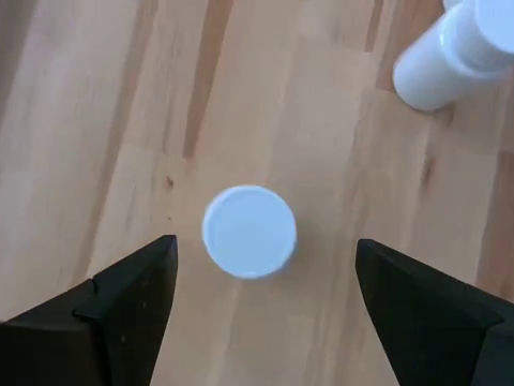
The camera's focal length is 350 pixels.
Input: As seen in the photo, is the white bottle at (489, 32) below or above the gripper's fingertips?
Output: above
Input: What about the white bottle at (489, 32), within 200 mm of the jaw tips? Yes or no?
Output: yes
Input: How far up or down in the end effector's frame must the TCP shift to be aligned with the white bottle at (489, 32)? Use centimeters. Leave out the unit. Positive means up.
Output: 7.0
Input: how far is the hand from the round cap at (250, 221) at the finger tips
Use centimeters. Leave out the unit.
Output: 2.5
